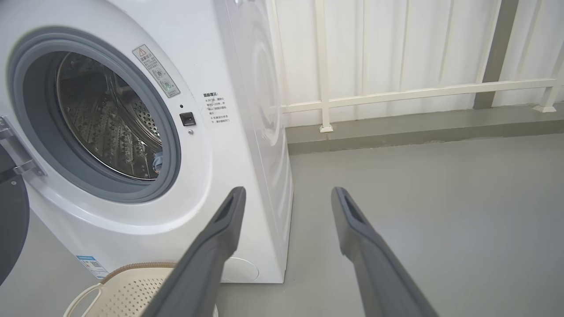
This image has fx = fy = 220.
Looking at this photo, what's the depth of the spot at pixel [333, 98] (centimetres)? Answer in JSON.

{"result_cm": 115.3}

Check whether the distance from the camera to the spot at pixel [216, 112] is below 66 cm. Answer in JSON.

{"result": true}

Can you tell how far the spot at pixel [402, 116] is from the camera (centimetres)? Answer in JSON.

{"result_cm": 120.8}

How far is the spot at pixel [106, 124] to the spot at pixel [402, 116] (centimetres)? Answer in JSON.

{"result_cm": 134.7}

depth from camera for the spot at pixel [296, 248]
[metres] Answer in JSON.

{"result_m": 0.656}

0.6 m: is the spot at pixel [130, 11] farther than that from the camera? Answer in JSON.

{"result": false}

